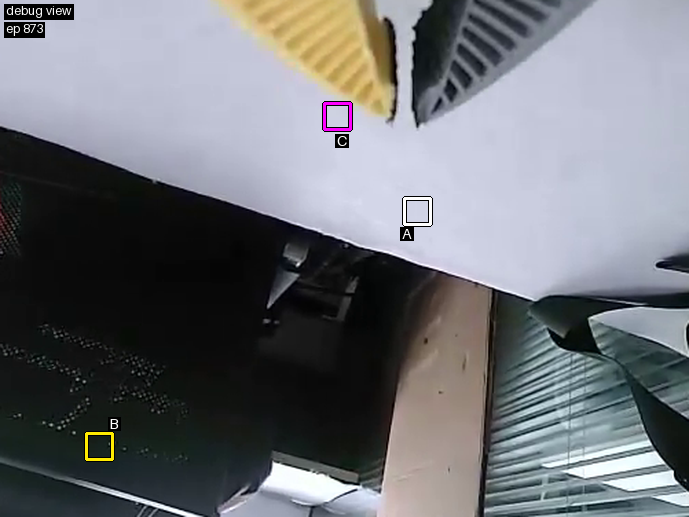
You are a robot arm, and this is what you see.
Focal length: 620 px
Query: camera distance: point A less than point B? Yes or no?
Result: yes
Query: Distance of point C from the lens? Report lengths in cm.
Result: 36.3 centimeters
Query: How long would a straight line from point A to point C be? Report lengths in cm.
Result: 10.4 centimeters
